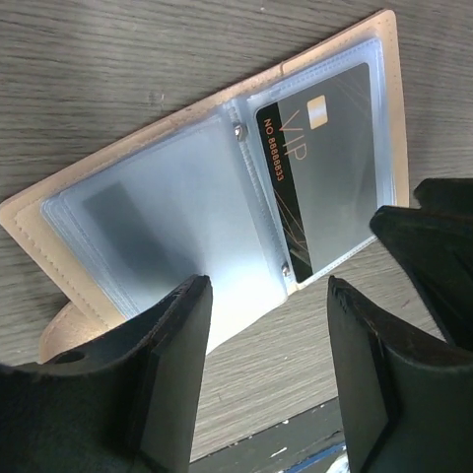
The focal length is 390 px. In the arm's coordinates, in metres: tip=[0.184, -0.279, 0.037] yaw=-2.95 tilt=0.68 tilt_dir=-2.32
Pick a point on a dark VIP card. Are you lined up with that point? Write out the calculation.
Dark VIP card: at (329, 168)
Going straight down, the gripper lands at: (246, 266)
Gap right in the image ~ 0.040 m
Gap up in the image ~ 0.036 m
Image right, in the arm's axes = (cos(yaw), sin(yaw)) = (cos(-2.95), sin(-2.95)) = (-0.982, -0.190)
Image up, in the arm's axes = (-sin(yaw), cos(yaw)) = (0.190, -0.982)
Move = gap right * image right + gap up * image up = 0.040 * (-0.982, -0.190) + 0.036 * (0.190, -0.982) = (-0.032, -0.043) m
Goal = tip + move = (0.184, -0.279) + (-0.032, -0.043) = (0.152, -0.322) m
Distance to move = sqrt((-0.032)**2 + (-0.043)**2) = 0.054 m
Lined up (within 0.02 m)? 0.054 >= 0.02, so no
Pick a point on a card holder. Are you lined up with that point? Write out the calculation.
Card holder: at (157, 217)
Going straight down, the gripper lands at: (246, 266)
Gap right in the image ~ -0.033 m
Gap up in the image ~ 0.031 m
Image right, in the arm's axes = (cos(yaw), sin(yaw)) = (cos(-2.95), sin(-2.95)) = (-0.982, -0.190)
Image up, in the arm's axes = (-sin(yaw), cos(yaw)) = (0.190, -0.982)
Move = gap right * image right + gap up * image up = -0.033 * (-0.982, -0.190) + 0.031 * (0.190, -0.982) = (0.038, -0.024) m
Goal = tip + move = (0.184, -0.279) + (0.038, -0.024) = (0.222, -0.303) m
Distance to move = sqrt(0.038**2 + (-0.024)**2) = 0.045 m
Lined up (within 0.02 m)? 0.045 >= 0.02, so no
